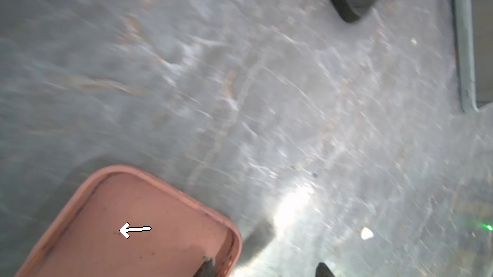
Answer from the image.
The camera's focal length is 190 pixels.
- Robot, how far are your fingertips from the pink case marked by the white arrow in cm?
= 6.9
